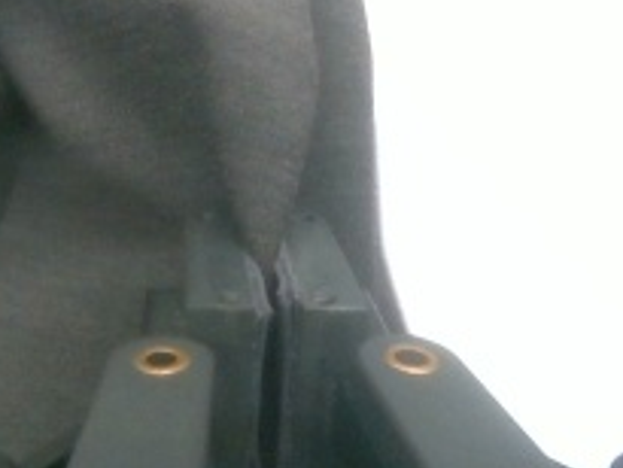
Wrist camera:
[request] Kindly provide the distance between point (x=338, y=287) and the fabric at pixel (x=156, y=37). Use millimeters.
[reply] Straight line: 69 mm.
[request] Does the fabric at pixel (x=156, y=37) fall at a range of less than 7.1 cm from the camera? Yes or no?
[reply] No.
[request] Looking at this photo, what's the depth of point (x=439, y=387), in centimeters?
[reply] The camera is 7.4 cm from point (x=439, y=387).
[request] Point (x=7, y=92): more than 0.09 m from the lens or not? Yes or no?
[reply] Yes.
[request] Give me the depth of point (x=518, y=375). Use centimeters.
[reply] Close to 23.4 cm.
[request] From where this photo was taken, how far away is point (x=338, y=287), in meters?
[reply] Depth: 0.092 m.
